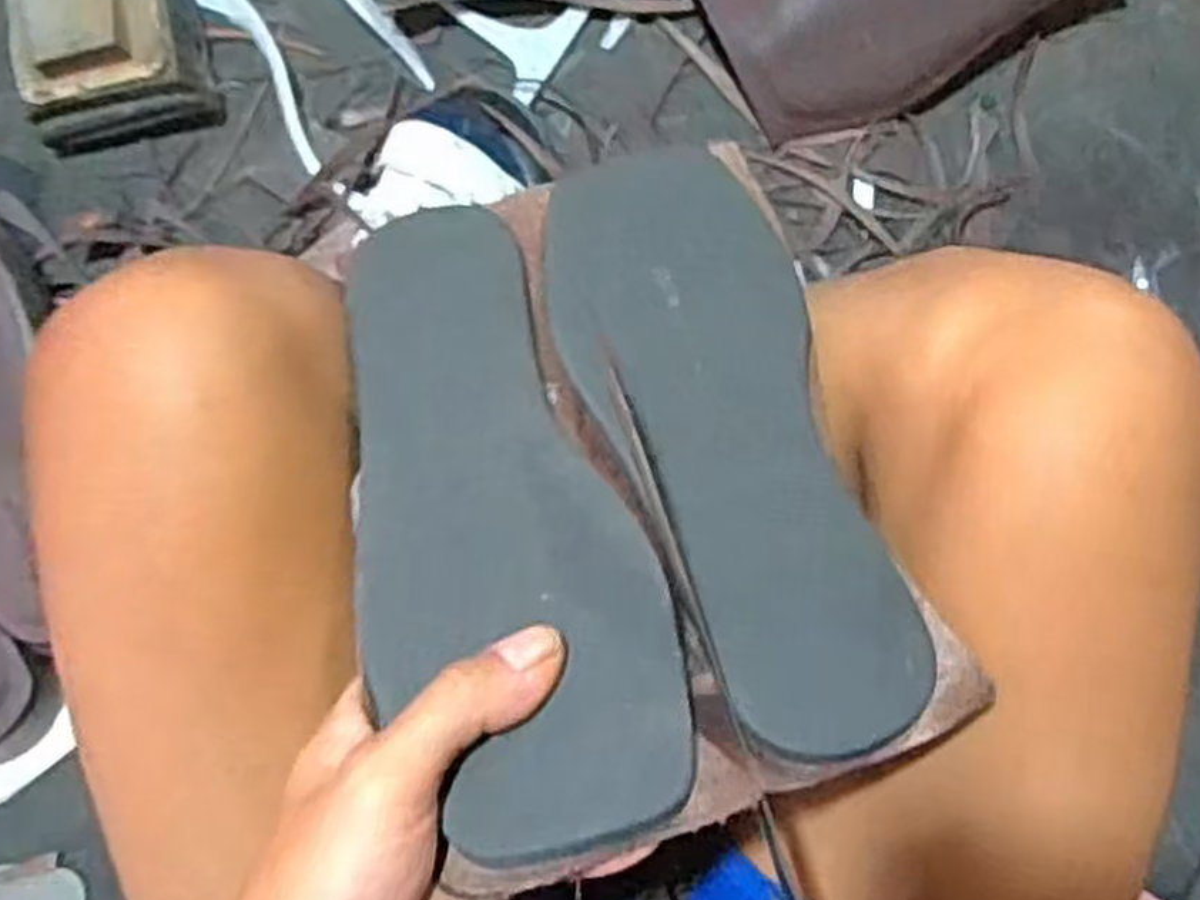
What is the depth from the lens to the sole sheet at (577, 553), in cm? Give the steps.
Edge pixels: (442, 208), (680, 838)
Actual size across the line of sight ≈ 21.9 cm
Size in the image = √((680 - 442)² + (838 - 208)²) = 673 px
Focal length ≈ 1100 px
Depth = focal length · actual size / size in the image = 1100 · 21.9 / 673 = 35.8 cm
